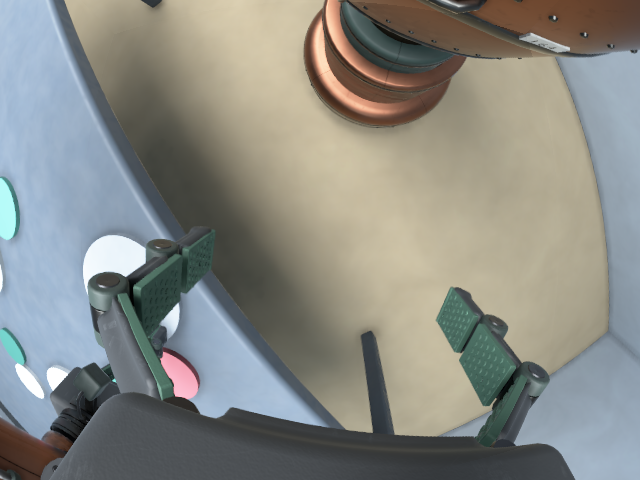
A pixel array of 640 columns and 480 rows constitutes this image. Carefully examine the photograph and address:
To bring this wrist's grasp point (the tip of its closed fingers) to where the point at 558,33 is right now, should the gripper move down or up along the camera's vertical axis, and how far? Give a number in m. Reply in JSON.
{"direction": "up", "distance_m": 0.171}

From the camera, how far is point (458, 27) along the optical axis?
0.209m

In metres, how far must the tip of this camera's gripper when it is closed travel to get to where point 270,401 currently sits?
0.370

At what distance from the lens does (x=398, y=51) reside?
52.0 cm

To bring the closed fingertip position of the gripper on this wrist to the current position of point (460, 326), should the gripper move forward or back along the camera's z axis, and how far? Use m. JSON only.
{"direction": "back", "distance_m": 0.024}

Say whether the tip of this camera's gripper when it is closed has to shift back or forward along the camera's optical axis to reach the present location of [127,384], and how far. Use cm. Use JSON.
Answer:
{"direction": "back", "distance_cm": 10.7}

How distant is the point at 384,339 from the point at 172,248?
4.610 feet

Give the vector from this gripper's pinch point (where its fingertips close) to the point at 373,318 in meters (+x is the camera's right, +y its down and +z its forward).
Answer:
(0.239, 0.340, 1.187)

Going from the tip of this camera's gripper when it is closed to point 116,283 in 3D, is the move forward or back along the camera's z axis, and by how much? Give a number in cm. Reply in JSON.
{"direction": "back", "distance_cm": 8.1}

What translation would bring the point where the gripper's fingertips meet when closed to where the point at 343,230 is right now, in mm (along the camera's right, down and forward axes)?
(88, -60, 1061)

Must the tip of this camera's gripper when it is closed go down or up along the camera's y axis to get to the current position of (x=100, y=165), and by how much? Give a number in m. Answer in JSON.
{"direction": "up", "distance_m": 0.122}

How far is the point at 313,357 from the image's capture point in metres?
1.439

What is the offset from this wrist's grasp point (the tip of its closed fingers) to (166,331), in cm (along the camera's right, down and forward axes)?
(-22.6, 10.9, 21.5)

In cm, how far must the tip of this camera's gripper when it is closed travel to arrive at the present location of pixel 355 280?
114.8

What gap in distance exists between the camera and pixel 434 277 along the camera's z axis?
128.2 centimetres

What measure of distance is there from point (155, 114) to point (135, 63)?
283mm

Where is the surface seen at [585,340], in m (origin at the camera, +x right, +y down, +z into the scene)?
(1.768, 0.669, 1.402)

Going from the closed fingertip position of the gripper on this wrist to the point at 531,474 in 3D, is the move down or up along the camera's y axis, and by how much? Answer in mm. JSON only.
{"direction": "down", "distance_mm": 21}

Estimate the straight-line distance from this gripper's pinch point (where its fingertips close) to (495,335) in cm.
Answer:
9.2

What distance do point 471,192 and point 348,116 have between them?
61.7 centimetres
